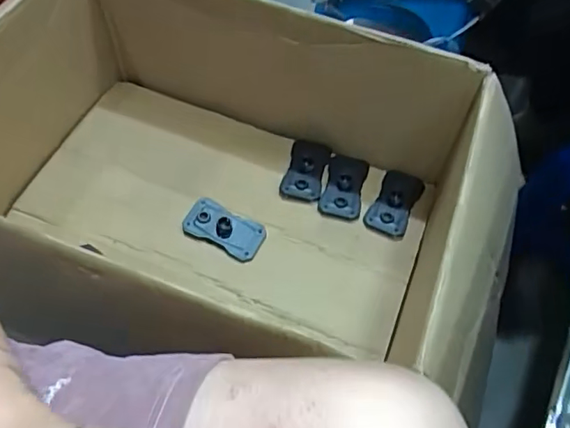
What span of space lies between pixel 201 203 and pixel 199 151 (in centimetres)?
11.1

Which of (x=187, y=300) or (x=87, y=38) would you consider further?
(x=87, y=38)

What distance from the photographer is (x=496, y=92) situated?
625 millimetres

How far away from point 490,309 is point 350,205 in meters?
0.257

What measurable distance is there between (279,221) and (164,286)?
1.070 feet

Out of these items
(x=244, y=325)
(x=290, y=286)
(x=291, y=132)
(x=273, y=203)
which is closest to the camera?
(x=244, y=325)

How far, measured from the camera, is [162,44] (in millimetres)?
832

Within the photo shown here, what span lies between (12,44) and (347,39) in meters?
0.521

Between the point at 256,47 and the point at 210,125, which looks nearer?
the point at 256,47

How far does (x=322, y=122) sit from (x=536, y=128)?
19.75 inches

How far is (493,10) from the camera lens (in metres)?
0.960

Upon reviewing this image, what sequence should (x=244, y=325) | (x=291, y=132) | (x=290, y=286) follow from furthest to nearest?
(x=291, y=132) → (x=290, y=286) → (x=244, y=325)

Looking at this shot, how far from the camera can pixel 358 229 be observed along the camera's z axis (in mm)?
775

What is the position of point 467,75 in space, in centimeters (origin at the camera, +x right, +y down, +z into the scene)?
(21.8, -16.5, 64.4)

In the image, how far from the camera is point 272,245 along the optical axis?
0.757 meters

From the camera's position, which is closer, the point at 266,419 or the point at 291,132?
the point at 266,419

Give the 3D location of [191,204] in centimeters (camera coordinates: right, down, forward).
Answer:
(-13.2, -1.3, 76.9)

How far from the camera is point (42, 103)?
2.954 ft

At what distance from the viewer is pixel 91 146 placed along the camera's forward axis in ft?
2.813

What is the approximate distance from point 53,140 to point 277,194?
1.379 feet

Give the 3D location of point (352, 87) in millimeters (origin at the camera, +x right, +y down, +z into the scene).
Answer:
(94, -176, 751)

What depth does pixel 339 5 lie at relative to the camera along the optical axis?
100.1cm

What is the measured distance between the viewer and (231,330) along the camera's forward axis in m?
0.454
